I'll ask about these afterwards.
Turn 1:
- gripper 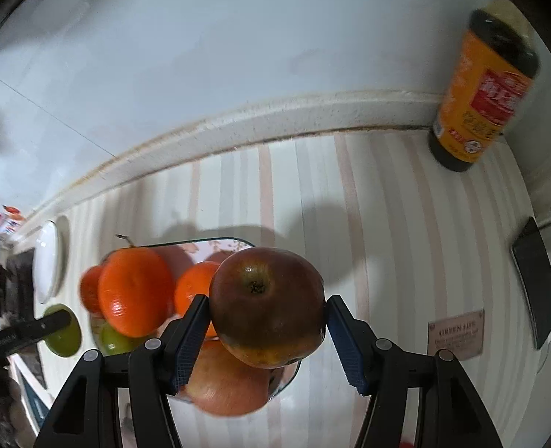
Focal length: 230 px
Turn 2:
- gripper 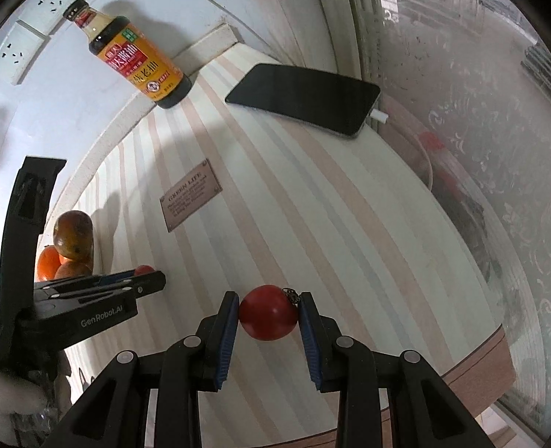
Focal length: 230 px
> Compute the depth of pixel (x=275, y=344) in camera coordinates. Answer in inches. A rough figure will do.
6
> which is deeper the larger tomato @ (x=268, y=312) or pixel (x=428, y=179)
pixel (x=428, y=179)
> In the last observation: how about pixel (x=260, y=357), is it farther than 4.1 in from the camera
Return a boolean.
true
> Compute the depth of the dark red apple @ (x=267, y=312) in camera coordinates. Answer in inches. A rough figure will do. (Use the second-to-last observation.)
4
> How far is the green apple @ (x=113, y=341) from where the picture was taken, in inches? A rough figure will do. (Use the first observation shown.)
6
